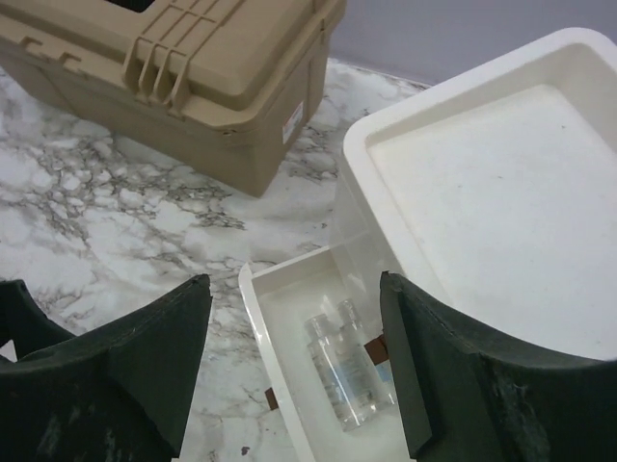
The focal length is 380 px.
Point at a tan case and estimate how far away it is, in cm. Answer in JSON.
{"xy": [213, 82], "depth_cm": 32.4}
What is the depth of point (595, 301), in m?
0.219
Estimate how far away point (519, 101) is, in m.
0.277
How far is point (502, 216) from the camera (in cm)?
24.0
